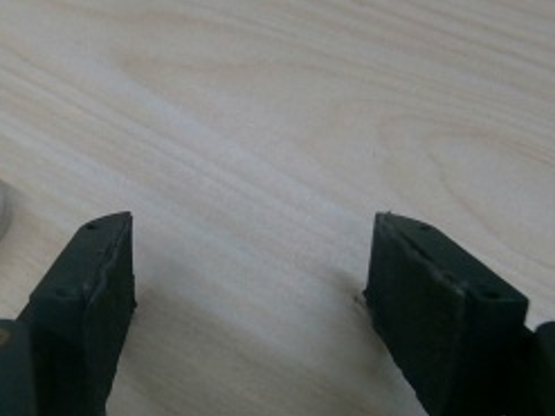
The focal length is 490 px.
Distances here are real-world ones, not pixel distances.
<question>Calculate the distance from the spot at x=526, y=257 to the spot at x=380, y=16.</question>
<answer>8.4 cm.</answer>
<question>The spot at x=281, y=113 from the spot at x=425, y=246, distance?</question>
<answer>6.8 cm.</answer>
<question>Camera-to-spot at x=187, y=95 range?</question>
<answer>13.7 cm.</answer>
